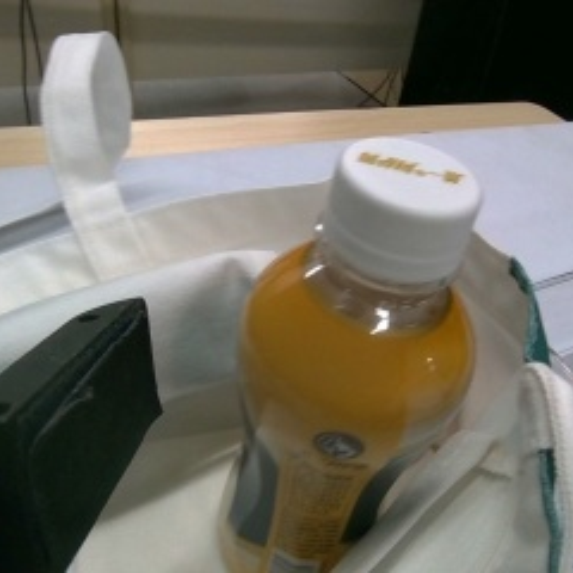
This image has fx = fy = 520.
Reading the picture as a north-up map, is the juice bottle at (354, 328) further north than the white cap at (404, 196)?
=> No.
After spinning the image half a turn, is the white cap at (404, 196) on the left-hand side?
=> Yes.
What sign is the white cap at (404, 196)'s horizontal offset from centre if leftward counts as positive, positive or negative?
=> Negative.
